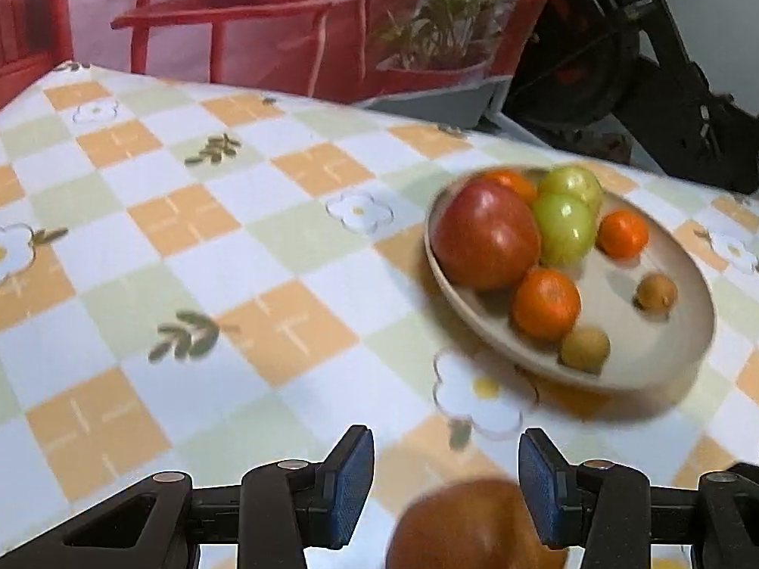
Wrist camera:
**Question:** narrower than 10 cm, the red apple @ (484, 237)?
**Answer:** yes

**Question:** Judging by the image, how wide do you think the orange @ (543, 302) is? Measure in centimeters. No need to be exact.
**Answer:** 4

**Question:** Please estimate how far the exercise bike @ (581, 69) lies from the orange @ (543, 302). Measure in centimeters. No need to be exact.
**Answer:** 118

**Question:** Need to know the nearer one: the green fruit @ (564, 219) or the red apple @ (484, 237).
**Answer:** red apple

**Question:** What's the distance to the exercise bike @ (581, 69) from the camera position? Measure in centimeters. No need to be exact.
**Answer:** 129

